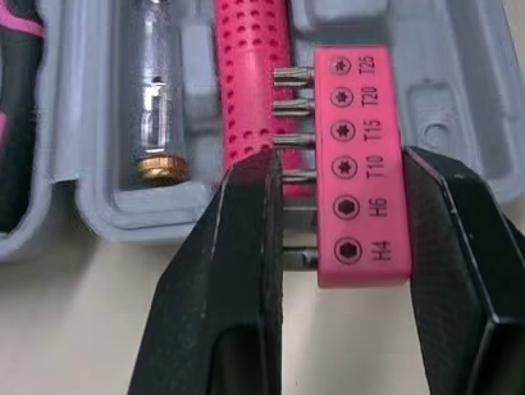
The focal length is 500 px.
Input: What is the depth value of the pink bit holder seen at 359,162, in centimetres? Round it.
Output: Estimated at 9 centimetres.
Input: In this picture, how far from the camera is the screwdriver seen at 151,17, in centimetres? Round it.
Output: Somewhere near 15 centimetres.
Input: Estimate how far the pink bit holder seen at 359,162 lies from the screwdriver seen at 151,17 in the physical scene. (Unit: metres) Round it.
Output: Close to 0.09 metres.
